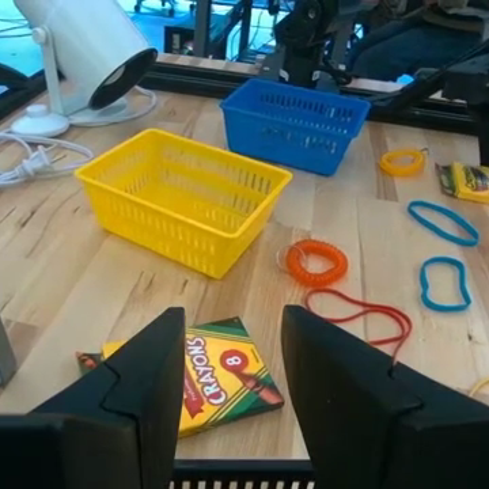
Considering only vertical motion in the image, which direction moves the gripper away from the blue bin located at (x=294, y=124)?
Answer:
down
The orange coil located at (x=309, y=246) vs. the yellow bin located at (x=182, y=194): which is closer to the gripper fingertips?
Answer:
orange coil
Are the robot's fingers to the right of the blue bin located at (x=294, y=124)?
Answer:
No.
